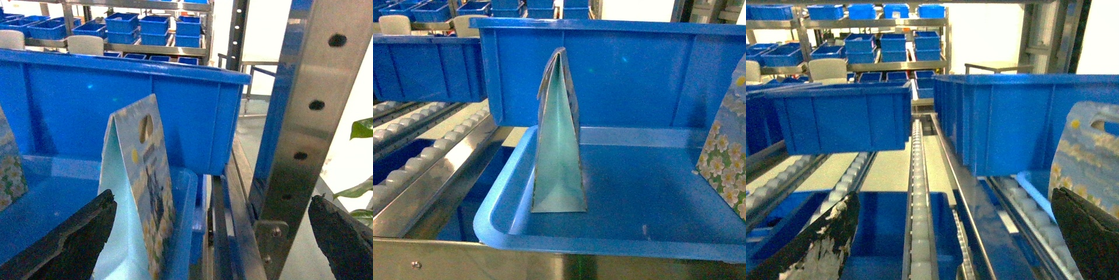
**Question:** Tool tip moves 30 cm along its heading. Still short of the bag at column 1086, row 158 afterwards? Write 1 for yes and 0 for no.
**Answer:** 0

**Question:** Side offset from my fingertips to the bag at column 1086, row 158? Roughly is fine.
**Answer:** 16 cm to the right, approximately.

